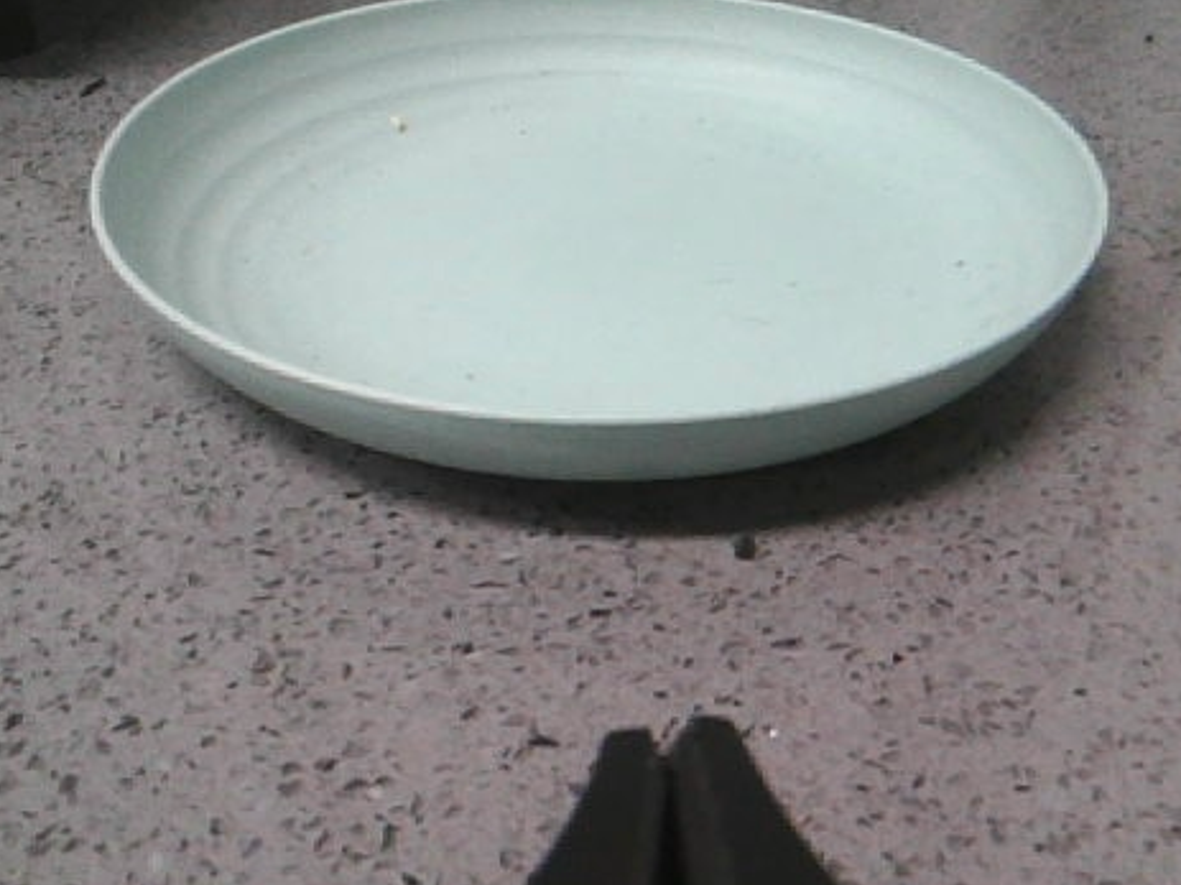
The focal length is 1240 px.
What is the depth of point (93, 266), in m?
0.27
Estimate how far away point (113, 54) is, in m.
0.36
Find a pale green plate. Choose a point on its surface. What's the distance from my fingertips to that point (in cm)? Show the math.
Where the fingertips would meet: pixel (690, 817), depth ~ 11.7 cm
Pale green plate: pixel (552, 230), depth ~ 28.0 cm
Ahead = object depth - fingertip depth = 28.0 - 11.7 = 16.3 cm
Right of the fingertips ~ -3.0 cm
Down from the fingertips ~ -8.7 cm
Straight-line distance = sqrt(ahead**2 + right**2 + down**2) = sqrt(16.3**2 + (-3.0)**2 + (-8.7)**2) = 18.7 cm
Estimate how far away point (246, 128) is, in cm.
29.1
